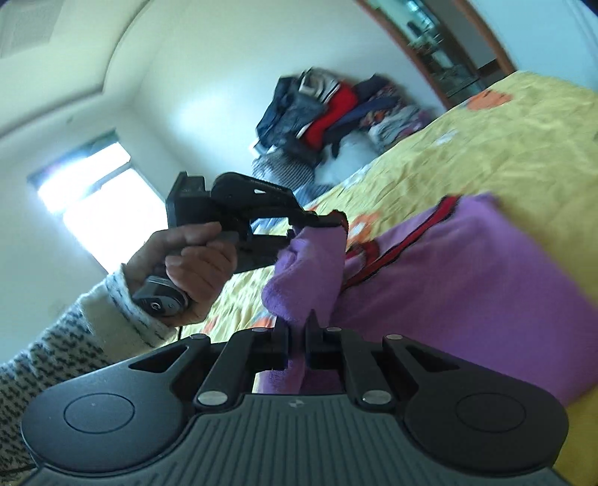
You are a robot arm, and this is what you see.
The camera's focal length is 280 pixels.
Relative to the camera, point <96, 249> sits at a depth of 211.3cm.
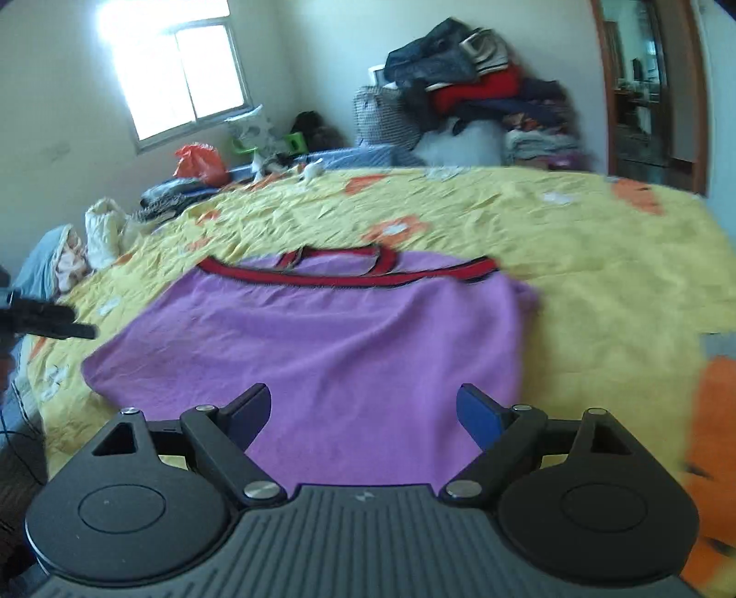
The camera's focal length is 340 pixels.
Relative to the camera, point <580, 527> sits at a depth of 4.0cm.
